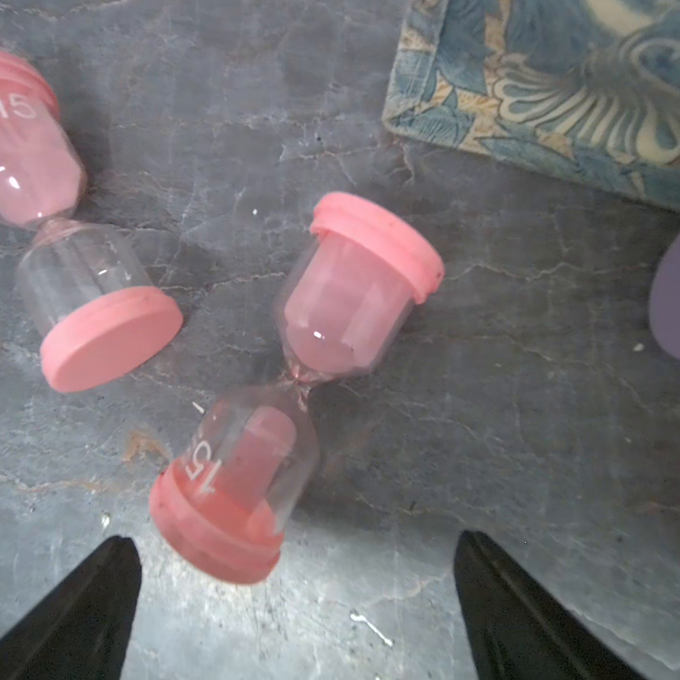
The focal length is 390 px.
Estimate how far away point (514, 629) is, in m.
0.07
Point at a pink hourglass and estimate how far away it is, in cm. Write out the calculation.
Position in the image: (225, 496)
Endpoints: (192, 563), (395, 215)
Apparent size = sqrt((395 - 192)**2 + (563 - 215)**2) = 403 px
Physical size ~ 10.2 cm
Distance from the camera = focal length * physical size / apparent size = 390 * 10.2 / 403 = 9.9 cm
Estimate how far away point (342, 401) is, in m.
0.14
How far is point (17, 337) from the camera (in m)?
0.16
